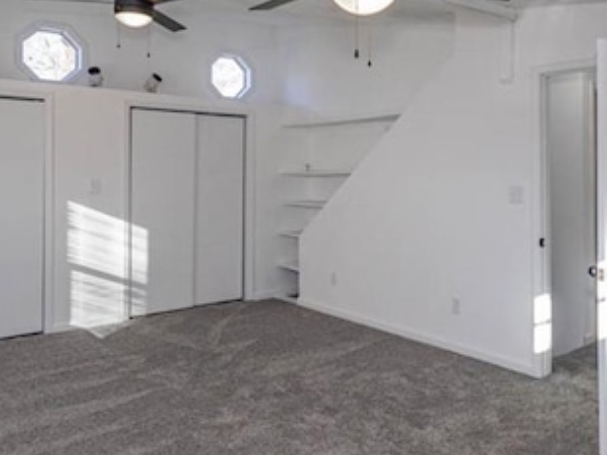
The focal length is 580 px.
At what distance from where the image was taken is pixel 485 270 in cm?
422

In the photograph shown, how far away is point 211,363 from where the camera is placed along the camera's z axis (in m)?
4.39

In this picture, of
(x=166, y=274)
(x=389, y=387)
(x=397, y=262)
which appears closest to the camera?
(x=389, y=387)

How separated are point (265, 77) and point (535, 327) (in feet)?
14.0

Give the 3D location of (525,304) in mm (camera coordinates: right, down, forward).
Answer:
(1547, 530, 3949)

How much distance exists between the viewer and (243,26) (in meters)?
6.53

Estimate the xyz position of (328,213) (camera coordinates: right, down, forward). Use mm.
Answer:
(263, -144, 5718)

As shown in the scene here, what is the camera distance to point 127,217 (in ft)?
18.4

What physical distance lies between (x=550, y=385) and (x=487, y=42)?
2.41 meters

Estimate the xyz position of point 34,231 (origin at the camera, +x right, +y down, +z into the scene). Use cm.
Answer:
(-223, 2, 520)

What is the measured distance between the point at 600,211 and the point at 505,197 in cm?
133

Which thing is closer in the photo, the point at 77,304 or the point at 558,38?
the point at 558,38

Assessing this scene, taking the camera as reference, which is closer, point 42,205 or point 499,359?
point 499,359

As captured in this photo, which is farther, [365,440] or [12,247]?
[12,247]

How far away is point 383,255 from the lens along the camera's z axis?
510cm

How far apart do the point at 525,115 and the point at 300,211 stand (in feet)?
10.7

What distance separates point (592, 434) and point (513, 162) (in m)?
1.81

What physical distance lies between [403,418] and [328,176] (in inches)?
133

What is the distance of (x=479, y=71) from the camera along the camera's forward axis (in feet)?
13.5

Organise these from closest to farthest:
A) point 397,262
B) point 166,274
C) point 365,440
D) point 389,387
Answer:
1. point 365,440
2. point 389,387
3. point 397,262
4. point 166,274

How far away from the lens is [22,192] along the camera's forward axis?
5.12 m

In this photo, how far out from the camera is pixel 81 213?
5380 mm

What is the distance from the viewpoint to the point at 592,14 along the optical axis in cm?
345
